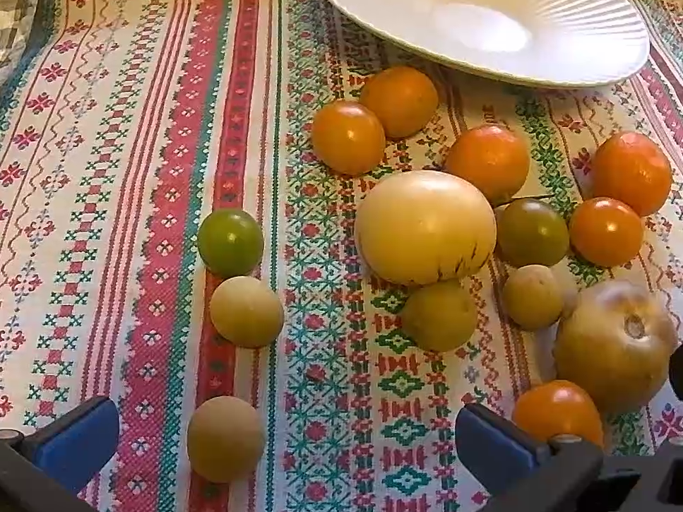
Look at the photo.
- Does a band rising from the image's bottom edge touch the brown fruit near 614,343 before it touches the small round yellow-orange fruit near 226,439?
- No.
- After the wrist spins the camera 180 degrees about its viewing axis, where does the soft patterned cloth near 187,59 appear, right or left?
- Right.
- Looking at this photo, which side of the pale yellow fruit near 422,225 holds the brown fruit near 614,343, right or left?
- Right.
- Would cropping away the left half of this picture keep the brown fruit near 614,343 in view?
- Yes.
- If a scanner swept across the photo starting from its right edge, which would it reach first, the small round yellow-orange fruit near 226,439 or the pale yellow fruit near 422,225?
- The pale yellow fruit.
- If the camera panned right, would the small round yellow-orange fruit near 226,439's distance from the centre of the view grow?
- Yes.
